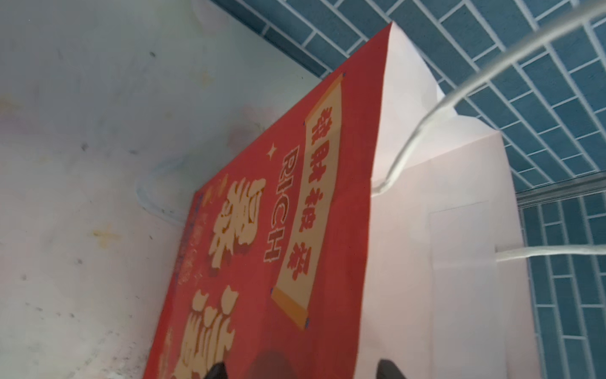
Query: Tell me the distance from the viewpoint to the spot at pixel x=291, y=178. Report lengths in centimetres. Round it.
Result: That's 14 centimetres.
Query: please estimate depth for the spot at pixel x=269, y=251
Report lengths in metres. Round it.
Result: Maybe 0.13 metres.
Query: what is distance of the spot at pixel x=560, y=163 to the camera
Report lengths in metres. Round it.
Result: I'd say 0.66 metres.
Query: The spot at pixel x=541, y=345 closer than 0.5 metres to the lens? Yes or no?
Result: No.
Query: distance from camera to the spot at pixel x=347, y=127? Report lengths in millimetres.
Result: 113 millimetres.
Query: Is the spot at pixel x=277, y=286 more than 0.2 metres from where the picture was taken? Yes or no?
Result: No.
